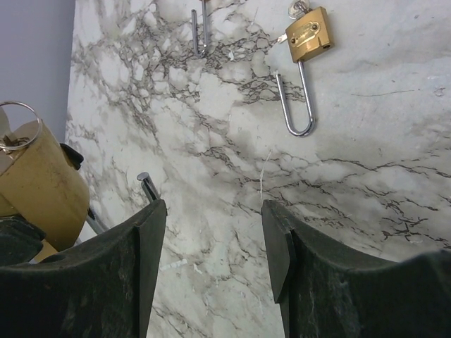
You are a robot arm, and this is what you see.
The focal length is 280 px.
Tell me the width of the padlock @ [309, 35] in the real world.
About 1.2 inches.
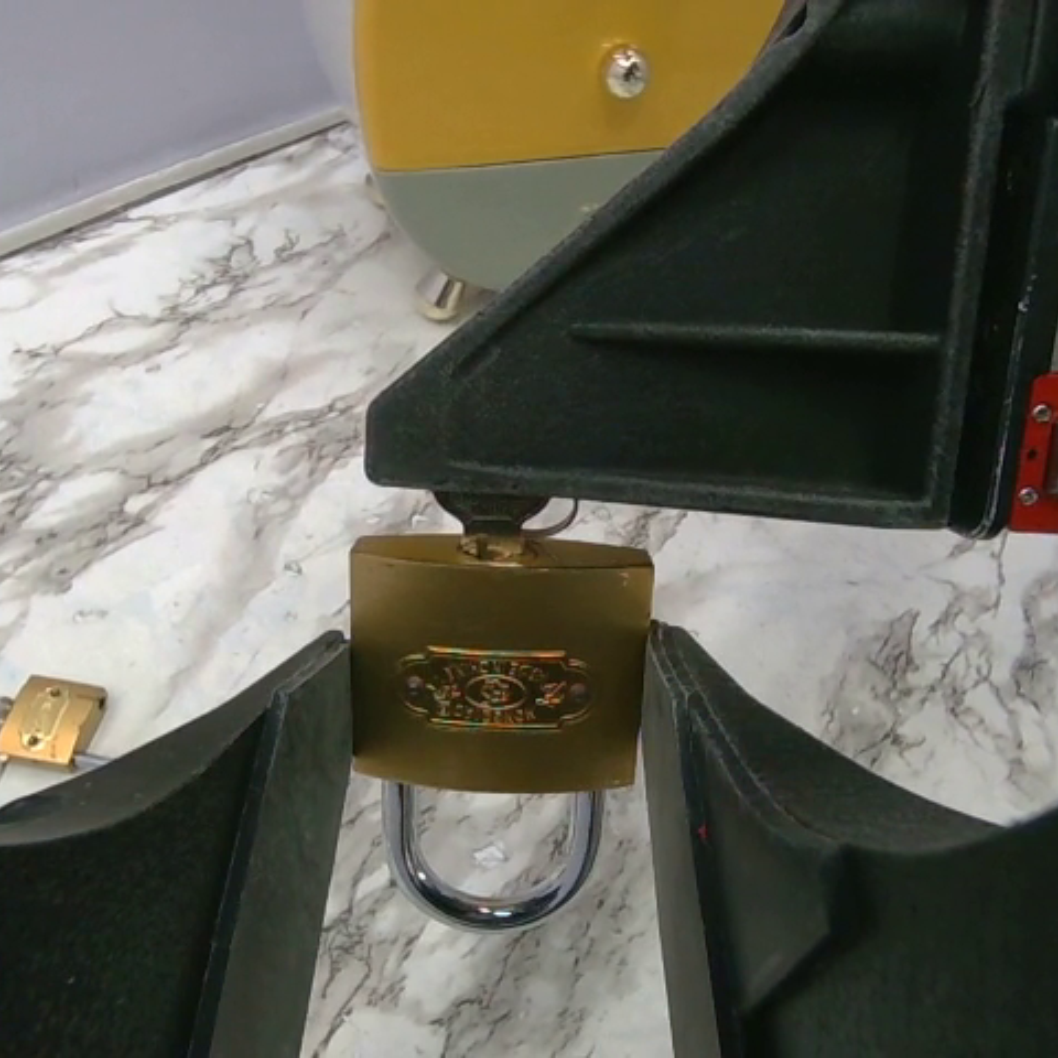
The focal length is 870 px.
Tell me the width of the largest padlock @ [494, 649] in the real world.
About 1.8 inches.
